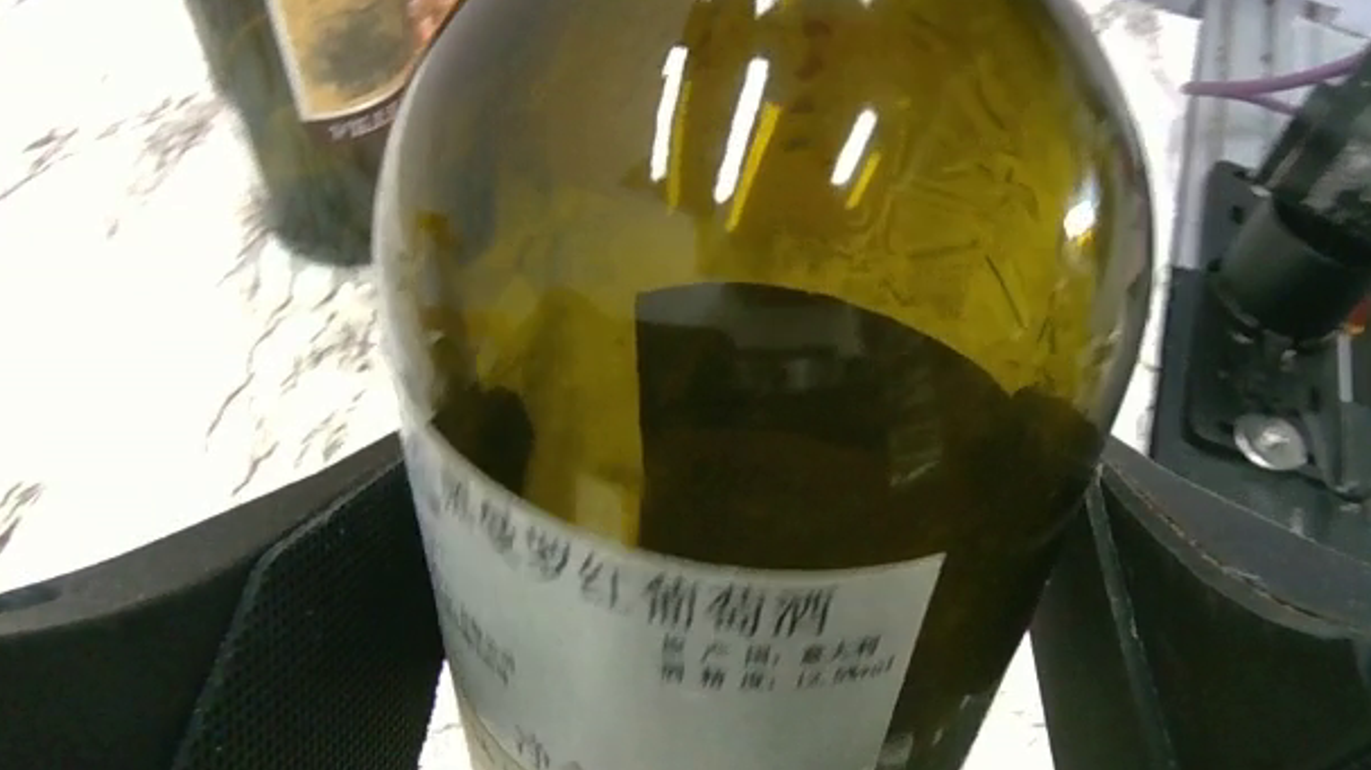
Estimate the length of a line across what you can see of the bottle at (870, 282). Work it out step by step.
Physical span ≈ 6.5 cm
Edge pixels: (382, 282), (1148, 282)
Apparent span = 1148 - 382 = 766 px
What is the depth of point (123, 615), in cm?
6.9
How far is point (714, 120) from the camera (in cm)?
6.7
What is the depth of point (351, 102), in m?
0.35
